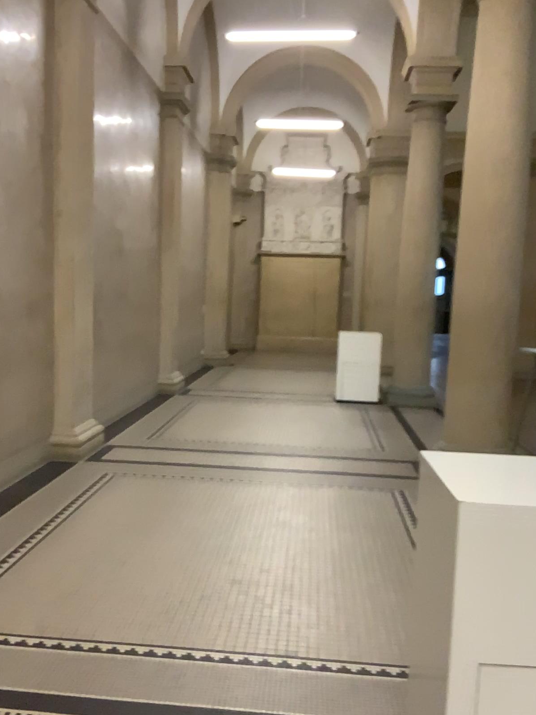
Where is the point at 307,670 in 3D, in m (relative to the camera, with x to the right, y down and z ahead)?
(0.16, 1.24, 2.82)

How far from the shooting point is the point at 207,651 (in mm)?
2943

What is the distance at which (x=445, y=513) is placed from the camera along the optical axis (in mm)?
1947

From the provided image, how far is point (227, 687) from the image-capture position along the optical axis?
2.67 meters

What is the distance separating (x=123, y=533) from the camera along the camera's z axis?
432cm

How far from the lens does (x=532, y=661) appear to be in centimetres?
184

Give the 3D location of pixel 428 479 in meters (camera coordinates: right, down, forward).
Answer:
(0.48, 0.36, 2.14)

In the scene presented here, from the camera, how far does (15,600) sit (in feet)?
11.0

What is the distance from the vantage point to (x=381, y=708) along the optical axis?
2565 millimetres

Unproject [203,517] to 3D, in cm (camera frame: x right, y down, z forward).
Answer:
(-43, 106, 472)

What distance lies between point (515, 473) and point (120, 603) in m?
2.08

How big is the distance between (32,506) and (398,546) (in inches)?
94.2

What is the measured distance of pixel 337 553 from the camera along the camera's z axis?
4.13m

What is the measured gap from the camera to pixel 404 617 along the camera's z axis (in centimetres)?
304
